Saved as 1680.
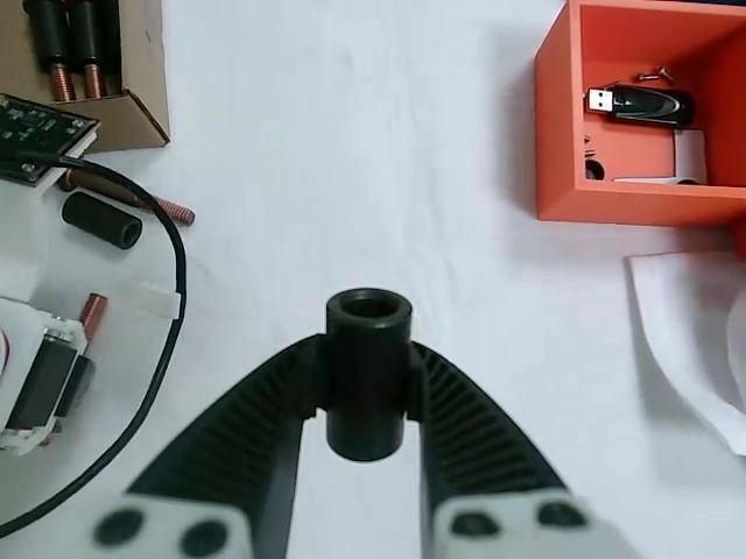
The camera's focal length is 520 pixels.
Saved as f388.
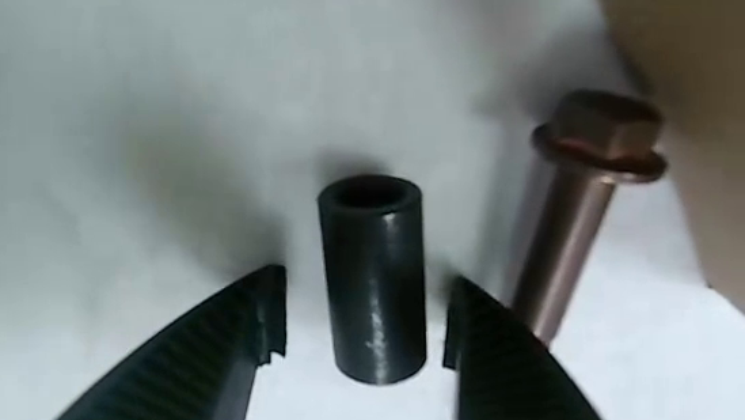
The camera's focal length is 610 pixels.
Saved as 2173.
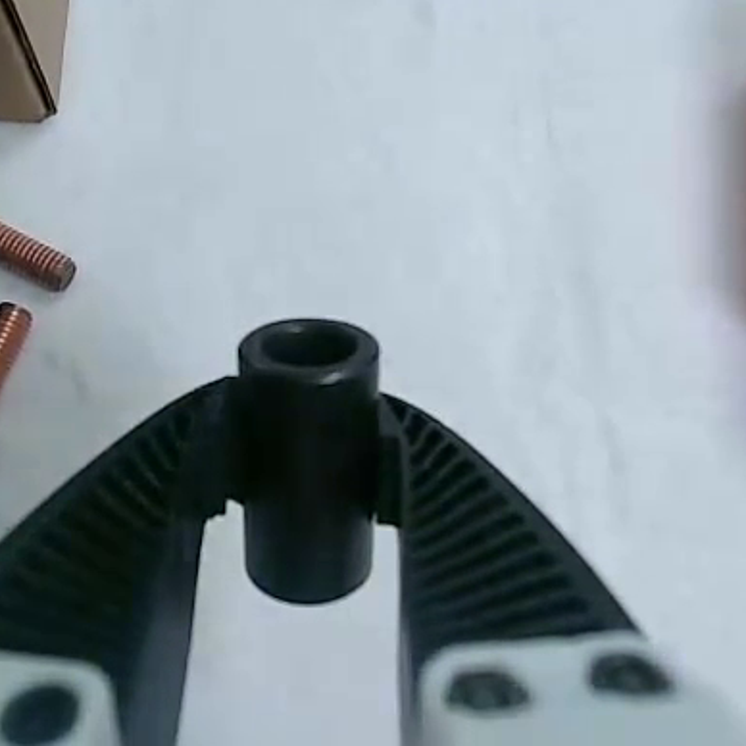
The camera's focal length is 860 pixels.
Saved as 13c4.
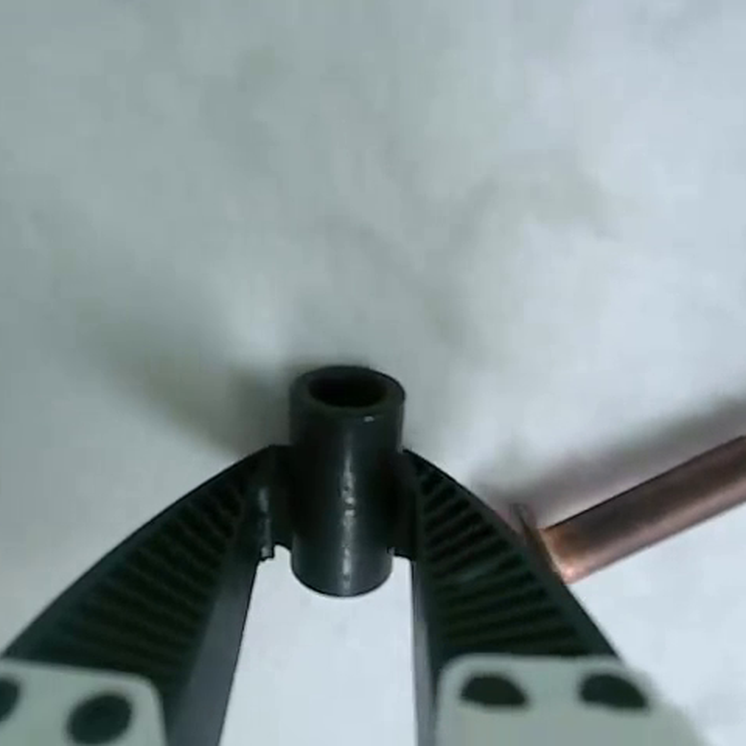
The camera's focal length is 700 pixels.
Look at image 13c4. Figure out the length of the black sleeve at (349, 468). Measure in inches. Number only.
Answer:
1.6
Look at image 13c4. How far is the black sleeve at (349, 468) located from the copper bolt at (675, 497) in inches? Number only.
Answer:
2.0
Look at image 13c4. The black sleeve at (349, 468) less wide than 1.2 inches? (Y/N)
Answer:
Y
